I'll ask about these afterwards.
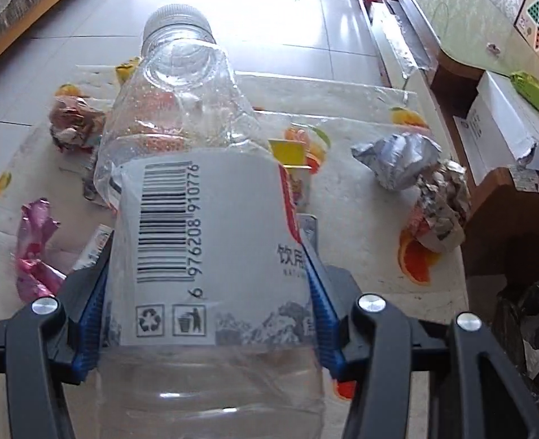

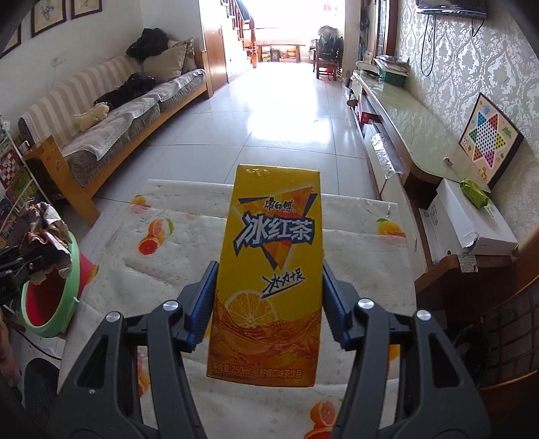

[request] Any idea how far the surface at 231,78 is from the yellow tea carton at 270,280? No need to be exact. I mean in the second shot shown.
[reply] 322 cm
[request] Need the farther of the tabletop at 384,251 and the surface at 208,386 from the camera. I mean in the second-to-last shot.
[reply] The tabletop at 384,251
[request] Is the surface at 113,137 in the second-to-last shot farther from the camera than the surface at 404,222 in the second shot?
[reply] No
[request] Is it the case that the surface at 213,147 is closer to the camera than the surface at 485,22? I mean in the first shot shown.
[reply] Yes
